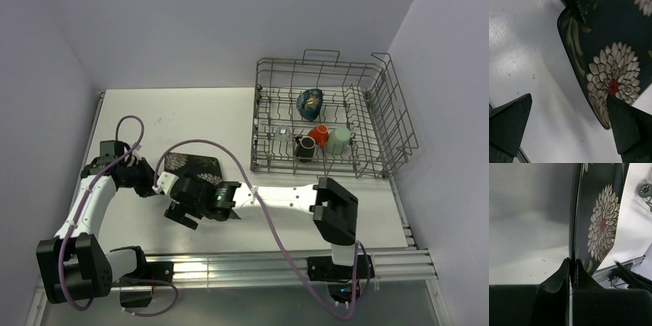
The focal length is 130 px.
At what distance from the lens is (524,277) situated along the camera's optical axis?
272 millimetres

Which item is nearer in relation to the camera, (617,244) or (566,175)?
(566,175)

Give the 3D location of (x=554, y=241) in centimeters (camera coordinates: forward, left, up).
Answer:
(26.5, 3.2, 0.6)

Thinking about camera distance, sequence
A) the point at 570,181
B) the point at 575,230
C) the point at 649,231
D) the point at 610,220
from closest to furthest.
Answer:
the point at 575,230 < the point at 570,181 < the point at 610,220 < the point at 649,231

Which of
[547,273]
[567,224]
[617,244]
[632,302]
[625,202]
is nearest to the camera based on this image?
[632,302]

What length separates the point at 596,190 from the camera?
0.536 feet

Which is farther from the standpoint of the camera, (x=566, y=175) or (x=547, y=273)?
(x=547, y=273)

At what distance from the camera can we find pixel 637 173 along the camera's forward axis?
0.305m

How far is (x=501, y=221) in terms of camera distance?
0.185m

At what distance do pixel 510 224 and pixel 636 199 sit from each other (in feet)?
1.119

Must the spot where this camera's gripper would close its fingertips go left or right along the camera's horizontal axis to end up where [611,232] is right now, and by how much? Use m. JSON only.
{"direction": "right", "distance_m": 0.077}

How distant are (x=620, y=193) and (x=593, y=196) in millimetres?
113

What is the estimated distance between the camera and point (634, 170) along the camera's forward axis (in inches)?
11.55

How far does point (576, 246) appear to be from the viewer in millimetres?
138

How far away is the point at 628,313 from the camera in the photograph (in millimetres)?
28

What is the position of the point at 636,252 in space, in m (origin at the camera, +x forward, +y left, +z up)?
(0.652, -0.334, -0.039)

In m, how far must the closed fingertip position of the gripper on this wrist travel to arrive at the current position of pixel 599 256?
0.089

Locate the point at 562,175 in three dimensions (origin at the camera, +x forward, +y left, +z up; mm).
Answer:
(200, 11, 104)

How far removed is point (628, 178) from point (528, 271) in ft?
0.982

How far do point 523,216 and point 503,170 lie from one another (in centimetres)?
6.2

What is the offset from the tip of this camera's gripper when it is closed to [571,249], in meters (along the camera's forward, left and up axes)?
(-0.022, 0.004, 0.014)

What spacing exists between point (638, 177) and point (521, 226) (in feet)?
0.978

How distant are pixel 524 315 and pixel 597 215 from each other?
0.176 m

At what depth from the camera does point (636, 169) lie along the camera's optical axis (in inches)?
11.56

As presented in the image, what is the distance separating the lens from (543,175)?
0.601 feet

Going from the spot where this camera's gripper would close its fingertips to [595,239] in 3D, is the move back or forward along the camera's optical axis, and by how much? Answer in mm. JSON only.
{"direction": "forward", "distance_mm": 54}

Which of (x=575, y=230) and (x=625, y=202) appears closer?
(x=575, y=230)
